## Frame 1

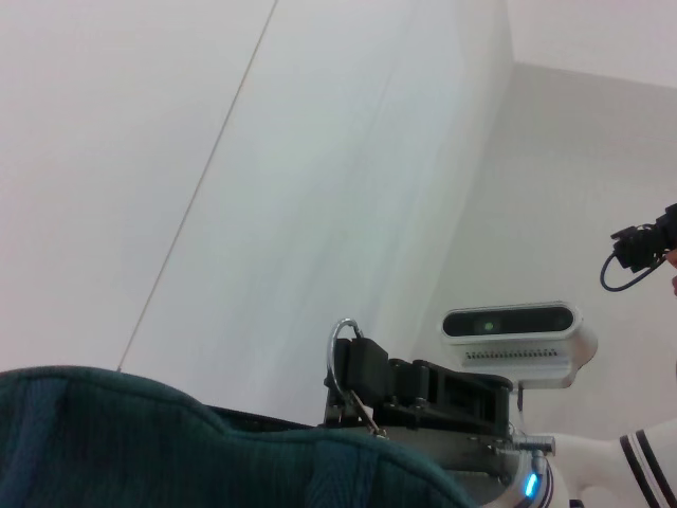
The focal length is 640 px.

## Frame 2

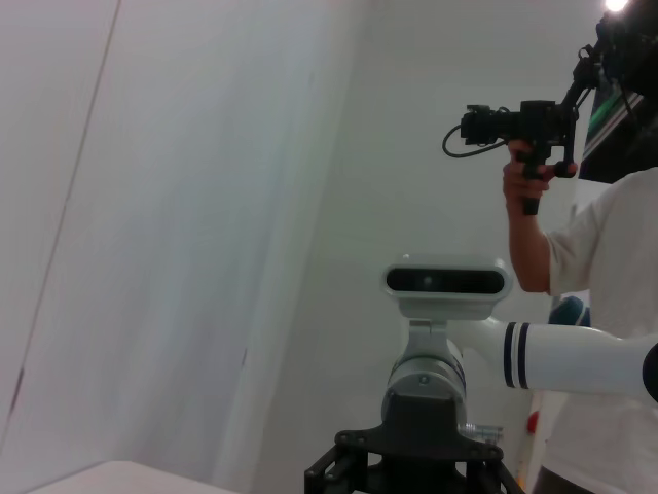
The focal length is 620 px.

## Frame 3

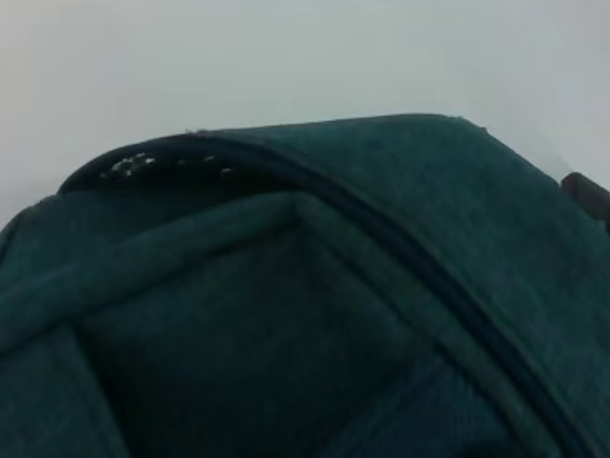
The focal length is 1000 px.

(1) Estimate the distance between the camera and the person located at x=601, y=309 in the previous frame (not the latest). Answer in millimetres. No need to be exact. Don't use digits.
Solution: Nine hundred ninety-eight millimetres.
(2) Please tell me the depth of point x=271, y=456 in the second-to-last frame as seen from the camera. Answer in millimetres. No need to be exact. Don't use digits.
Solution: One thousand five hundred eighty-two millimetres.
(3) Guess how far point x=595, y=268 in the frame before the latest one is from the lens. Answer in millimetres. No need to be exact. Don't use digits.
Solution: One thousand twenty millimetres.
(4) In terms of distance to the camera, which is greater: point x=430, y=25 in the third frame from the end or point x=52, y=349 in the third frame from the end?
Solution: Point x=430, y=25 in the third frame from the end.
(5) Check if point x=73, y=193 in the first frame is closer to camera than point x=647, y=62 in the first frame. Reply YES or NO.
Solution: YES.
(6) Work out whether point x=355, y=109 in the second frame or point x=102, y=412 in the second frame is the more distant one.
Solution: Point x=355, y=109 in the second frame.
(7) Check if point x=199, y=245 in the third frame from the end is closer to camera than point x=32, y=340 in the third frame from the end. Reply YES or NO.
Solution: NO.
